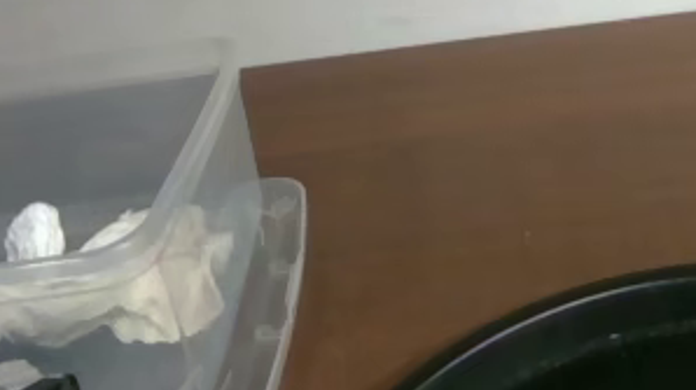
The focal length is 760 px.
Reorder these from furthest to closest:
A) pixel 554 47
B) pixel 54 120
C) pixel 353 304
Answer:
pixel 554 47, pixel 54 120, pixel 353 304

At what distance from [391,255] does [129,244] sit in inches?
6.46

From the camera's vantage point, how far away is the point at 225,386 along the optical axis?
1.116 feet

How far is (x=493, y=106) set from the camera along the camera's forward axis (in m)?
0.511

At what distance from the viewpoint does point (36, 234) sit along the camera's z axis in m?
0.414

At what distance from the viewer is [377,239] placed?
1.362 ft

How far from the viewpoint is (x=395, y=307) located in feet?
1.207

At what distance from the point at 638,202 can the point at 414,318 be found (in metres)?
0.139

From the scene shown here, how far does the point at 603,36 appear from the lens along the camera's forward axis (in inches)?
22.40

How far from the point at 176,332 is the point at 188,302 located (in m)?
0.013

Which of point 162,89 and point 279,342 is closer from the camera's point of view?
point 279,342

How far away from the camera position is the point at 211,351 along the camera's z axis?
343mm

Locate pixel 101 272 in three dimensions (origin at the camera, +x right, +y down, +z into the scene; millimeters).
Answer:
(-79, 25, 266)

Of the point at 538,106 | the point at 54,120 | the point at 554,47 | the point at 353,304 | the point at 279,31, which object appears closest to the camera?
the point at 353,304

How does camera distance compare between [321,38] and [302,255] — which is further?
[321,38]

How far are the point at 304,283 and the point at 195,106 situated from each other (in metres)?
0.115

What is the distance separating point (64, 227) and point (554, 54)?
1.158 feet

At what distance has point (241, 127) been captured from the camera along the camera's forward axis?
0.389 metres

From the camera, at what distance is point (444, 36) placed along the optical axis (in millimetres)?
616

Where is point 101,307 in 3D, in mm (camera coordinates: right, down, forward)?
(-89, 40, 298)

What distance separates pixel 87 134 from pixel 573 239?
271 mm

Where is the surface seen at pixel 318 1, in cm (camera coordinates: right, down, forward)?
(-2.2, -15.6, 61.1)

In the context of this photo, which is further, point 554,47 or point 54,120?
point 554,47
